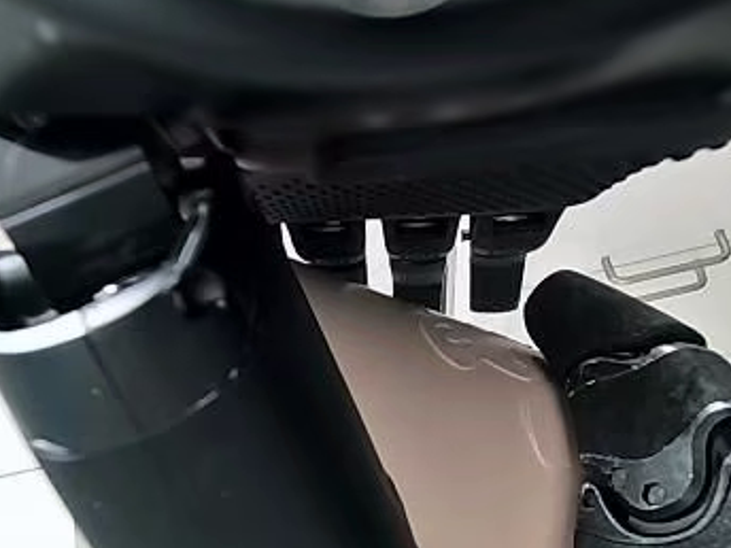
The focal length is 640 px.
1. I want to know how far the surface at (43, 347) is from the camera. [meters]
0.051 m
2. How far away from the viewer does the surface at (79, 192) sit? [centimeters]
5.3 cm
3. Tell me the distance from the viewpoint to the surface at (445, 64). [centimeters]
5.3 cm
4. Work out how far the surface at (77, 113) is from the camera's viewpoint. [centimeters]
5.6 cm
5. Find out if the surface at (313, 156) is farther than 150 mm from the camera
Nope
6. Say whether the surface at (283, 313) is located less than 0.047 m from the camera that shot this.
Nope
